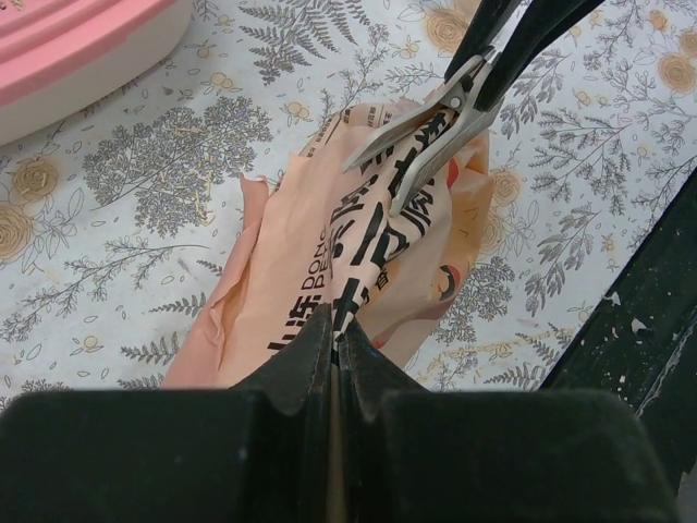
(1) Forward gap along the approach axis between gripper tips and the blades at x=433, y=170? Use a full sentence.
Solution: Counting only the direction the gripper points, the blades at x=433, y=170 is ahead of the jaw tips by 5.2 cm.
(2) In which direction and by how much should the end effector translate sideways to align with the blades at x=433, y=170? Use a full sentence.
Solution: The horizontal offset in the image from the tool tip to the blades at x=433, y=170 is 3.7 cm right.
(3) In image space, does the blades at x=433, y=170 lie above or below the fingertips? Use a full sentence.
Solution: In the photo, the blades at x=433, y=170 is above the fingertips.
